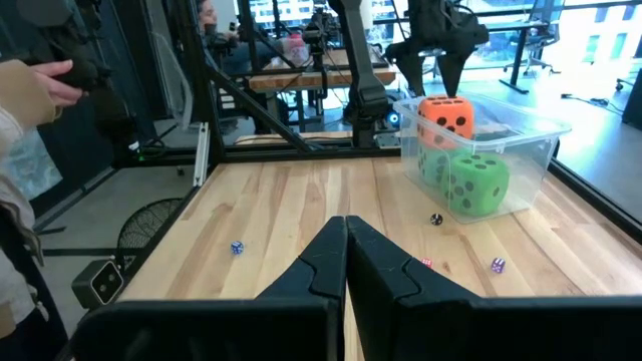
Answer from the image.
Looking at the image, is the green die located at column 475, row 185 situated on the gripper's left or right? Tell me briefly. Right, I think.
